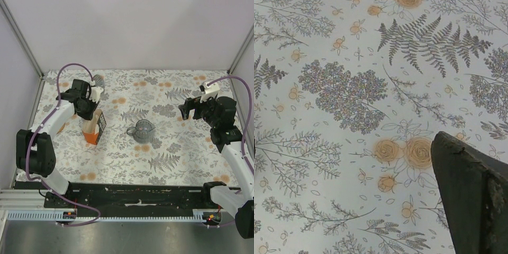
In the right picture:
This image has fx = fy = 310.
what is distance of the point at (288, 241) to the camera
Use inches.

About 13.6 in.

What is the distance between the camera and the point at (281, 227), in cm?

It's about 35.0 cm away.

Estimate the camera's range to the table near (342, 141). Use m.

Its depth is about 0.386 m.

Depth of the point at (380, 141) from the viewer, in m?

Its depth is about 0.389 m.

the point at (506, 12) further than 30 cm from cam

yes

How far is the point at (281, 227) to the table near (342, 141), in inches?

I'd say 4.7 in.

